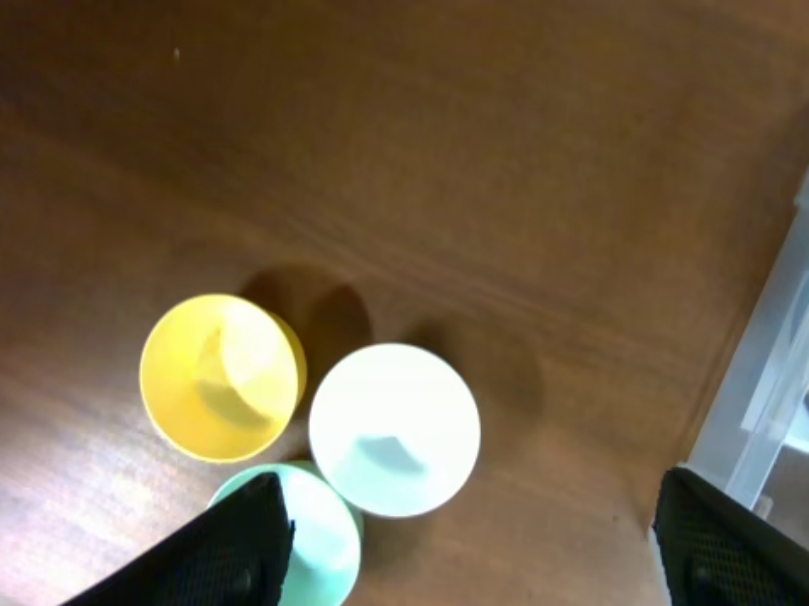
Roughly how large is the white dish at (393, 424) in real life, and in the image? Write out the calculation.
Physical span ≈ 12.1 cm
Opposite edges: (333, 369), (456, 492)
Span in pixels = √((456 - 333)² + (492 - 369)²) = 174 px
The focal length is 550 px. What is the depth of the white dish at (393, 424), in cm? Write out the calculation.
Distance from the camera = focal length × physical span / span in pixels = 550 × 12.1 / 174 = 38.2 cm
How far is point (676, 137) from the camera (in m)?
0.397
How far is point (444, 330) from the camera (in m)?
0.420
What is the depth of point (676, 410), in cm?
40.4
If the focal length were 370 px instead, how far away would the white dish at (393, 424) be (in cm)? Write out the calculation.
Distance from the camera = focal length × physical span / span in pixels = 370 × 12.1 / 174 = 25.7 cm
